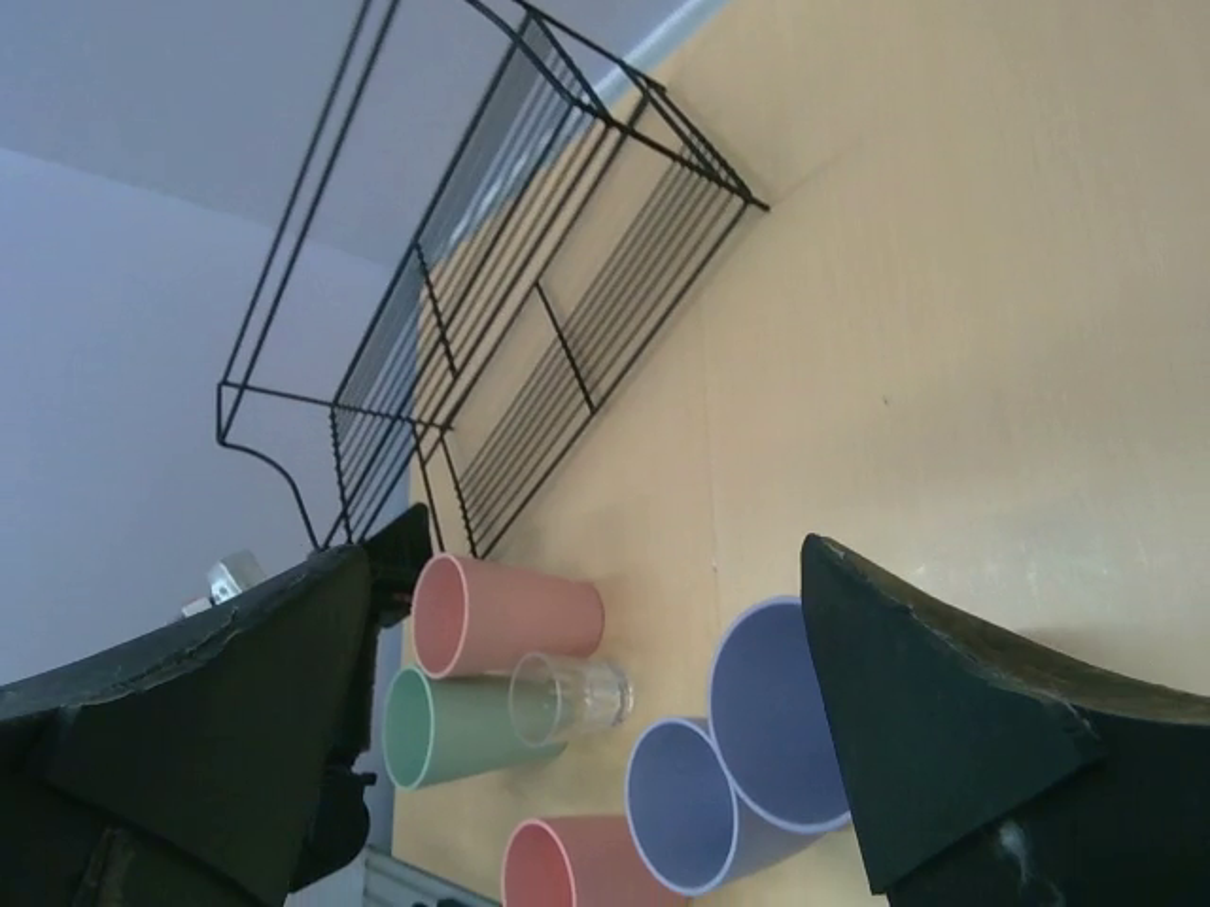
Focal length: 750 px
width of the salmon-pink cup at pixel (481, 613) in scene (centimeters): 7
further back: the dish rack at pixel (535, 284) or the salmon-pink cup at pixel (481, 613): dish rack
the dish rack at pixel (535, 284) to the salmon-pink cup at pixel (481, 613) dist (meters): 0.37
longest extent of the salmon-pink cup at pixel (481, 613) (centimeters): 14
